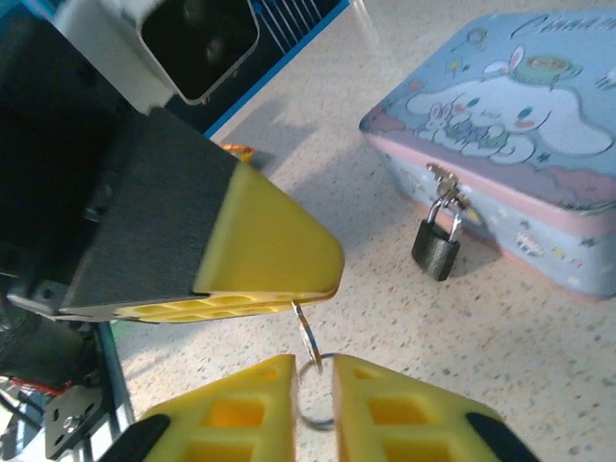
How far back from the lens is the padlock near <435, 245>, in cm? 23.1 centimetres.
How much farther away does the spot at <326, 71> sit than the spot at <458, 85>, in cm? 32.3 centimetres.
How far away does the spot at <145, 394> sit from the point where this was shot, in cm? 32.3 centimetres.
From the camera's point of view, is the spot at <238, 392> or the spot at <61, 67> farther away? The spot at <61, 67>.
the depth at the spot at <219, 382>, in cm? 7.6 centimetres.
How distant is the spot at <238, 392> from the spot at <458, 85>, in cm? 23.5 centimetres.
